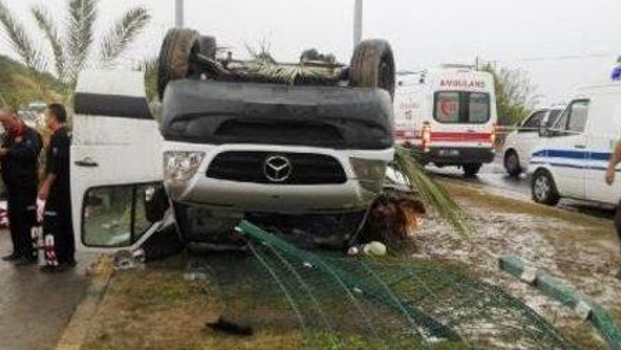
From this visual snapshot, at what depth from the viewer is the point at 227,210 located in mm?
5843

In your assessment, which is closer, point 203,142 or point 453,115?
point 203,142

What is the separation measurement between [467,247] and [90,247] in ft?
13.2

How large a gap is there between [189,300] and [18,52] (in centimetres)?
888

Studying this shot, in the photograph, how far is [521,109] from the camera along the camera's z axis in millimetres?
28962

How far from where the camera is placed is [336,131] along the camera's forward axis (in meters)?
5.73

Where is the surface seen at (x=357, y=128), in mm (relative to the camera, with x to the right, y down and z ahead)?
(358, -354, 5739)

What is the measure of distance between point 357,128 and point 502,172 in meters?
14.3

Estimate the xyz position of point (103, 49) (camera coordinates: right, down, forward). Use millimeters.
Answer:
(-3813, -2316, 13750)

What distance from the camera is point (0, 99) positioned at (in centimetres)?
1259

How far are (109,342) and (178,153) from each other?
4.91ft

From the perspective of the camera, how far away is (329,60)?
8.17 meters

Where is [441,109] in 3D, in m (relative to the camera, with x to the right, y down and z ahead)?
(2.91, -1.47, 16.85)

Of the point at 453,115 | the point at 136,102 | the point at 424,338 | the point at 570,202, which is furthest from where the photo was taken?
the point at 453,115

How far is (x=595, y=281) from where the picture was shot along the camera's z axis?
6704 millimetres

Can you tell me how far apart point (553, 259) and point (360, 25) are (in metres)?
10.7

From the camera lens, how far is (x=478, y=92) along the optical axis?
1697cm

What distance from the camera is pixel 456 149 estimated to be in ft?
55.3

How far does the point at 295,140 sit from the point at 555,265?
10.7 ft

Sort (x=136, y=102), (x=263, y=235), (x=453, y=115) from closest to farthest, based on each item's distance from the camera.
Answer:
(x=263, y=235) → (x=136, y=102) → (x=453, y=115)

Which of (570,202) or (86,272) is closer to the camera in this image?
(86,272)

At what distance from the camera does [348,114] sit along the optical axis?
18.8 feet

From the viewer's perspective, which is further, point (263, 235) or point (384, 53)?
point (384, 53)
